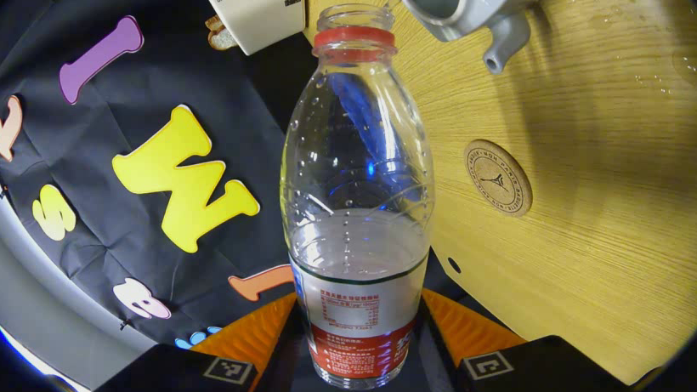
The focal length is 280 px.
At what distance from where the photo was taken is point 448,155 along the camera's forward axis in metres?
0.318

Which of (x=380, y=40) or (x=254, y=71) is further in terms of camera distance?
(x=254, y=71)

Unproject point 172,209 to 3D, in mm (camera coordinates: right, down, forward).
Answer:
(-478, 48, 630)

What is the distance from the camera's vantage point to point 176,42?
0.492m

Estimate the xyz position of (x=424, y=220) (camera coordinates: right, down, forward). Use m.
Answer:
(0.029, 0.011, 0.101)

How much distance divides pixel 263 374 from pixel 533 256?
31.0 cm

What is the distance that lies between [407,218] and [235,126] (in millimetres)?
619

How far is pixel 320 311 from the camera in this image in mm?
105

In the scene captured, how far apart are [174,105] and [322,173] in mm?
688

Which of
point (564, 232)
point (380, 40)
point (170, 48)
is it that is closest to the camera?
point (380, 40)

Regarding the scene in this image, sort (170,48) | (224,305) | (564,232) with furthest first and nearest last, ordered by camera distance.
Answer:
(224,305) > (170,48) > (564,232)

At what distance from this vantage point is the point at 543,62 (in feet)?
0.360

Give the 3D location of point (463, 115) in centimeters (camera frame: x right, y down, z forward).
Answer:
(11.0, -8.7, 23.3)

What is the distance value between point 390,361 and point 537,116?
19.6 cm

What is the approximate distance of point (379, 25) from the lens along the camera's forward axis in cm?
8.7

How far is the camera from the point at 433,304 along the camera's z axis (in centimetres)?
12.0

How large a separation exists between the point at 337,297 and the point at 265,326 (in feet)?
0.134

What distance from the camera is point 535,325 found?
0.336m

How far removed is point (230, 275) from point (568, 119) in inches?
32.22

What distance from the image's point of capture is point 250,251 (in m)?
0.693

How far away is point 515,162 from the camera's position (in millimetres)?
202

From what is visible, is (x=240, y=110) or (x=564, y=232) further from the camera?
(x=240, y=110)

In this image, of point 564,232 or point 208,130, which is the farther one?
point 208,130
